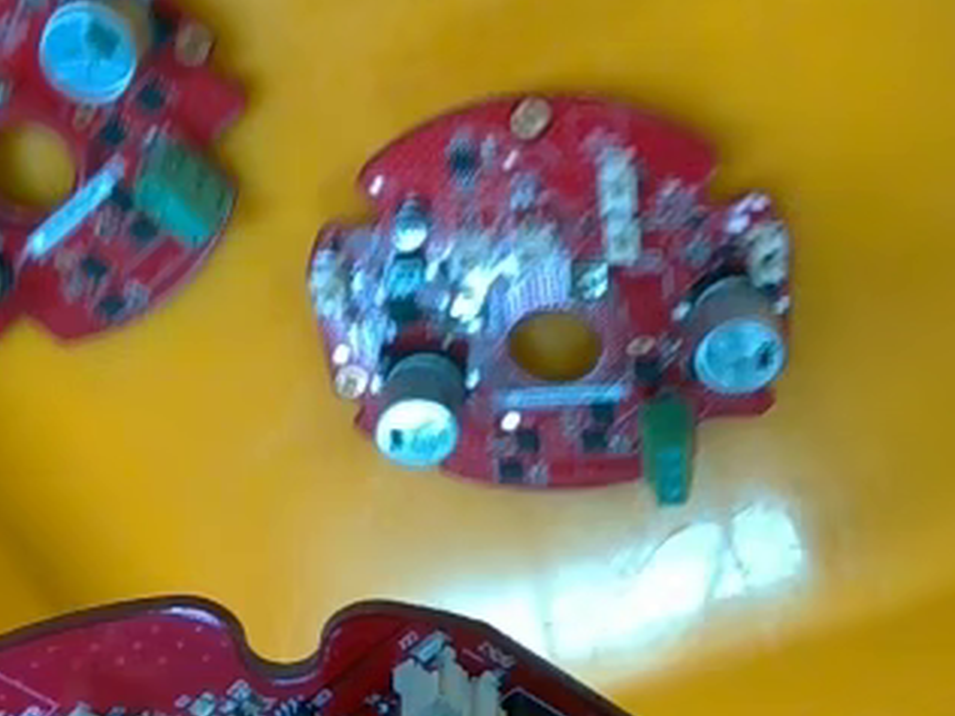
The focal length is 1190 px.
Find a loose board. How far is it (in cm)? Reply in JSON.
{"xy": [557, 291], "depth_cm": 22.7}
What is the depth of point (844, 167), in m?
0.227
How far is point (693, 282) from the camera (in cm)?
22.4
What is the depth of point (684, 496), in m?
0.237
